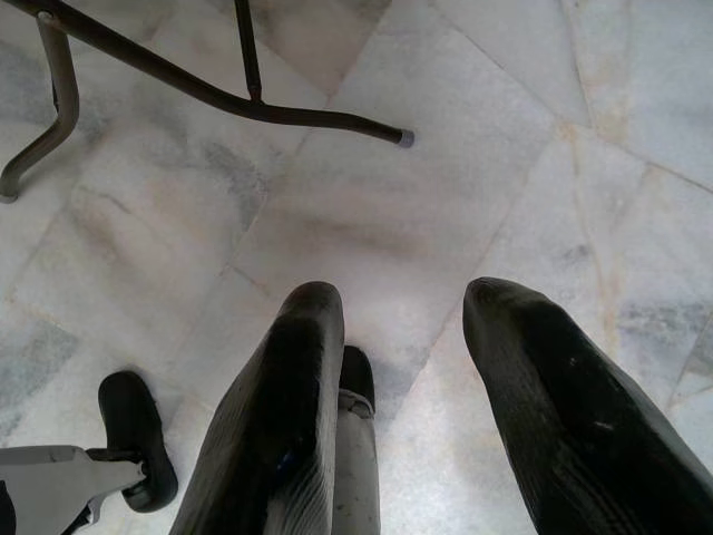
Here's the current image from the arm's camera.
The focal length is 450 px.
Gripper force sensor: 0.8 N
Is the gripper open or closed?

It is open.

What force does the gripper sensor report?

0.8 N

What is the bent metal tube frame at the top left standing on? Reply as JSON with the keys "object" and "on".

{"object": "bent metal tube frame", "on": "floor"}

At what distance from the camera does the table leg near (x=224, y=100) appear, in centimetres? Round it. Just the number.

52

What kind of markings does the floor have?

The floor has cloudy grey patches and brownish veins, with thin lines between the tiles.

